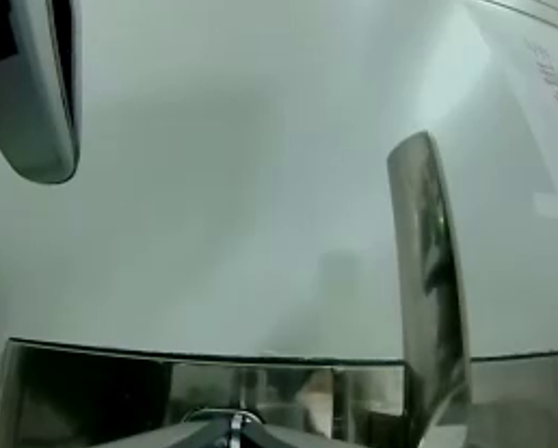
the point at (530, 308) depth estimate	178 millimetres
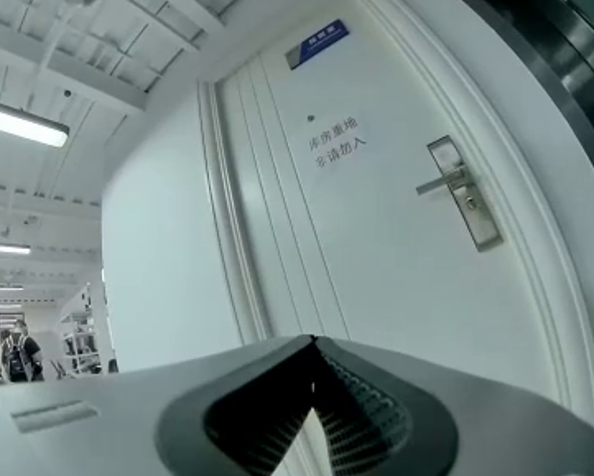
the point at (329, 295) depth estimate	795 millimetres
